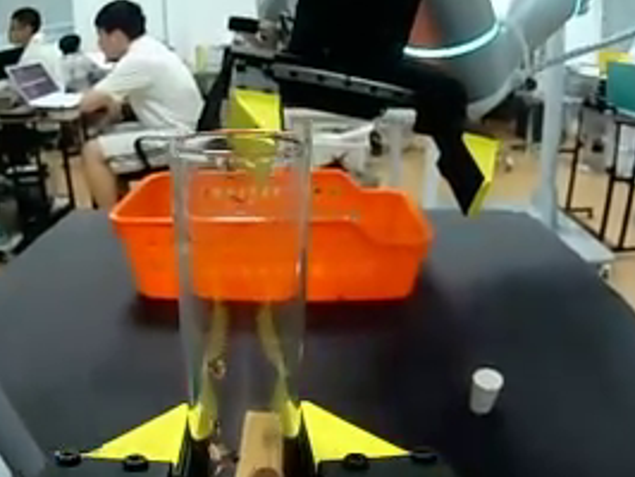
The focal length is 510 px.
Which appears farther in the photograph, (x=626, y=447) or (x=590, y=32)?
(x=590, y=32)

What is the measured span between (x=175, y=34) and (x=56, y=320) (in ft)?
17.23

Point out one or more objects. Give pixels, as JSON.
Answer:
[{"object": "test tube", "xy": [242, 220]}]

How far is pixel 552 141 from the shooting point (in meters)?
2.29

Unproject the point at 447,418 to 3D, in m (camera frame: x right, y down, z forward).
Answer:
(0.092, 0.124, 0.328)

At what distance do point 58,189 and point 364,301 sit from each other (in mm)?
3034

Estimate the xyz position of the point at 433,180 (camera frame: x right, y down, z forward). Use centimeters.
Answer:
(44.6, -21.9, 190.2)

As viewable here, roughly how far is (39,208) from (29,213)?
0.06 metres

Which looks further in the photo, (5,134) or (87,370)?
(5,134)

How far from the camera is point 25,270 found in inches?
20.12

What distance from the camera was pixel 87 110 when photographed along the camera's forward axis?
2082mm

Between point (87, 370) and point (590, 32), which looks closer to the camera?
point (87, 370)

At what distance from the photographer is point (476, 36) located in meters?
0.41

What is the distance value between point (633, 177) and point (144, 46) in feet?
8.14

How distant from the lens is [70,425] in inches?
11.88

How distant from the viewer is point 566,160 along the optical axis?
3.94 metres

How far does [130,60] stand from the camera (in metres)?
2.09

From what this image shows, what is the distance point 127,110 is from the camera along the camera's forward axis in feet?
7.45
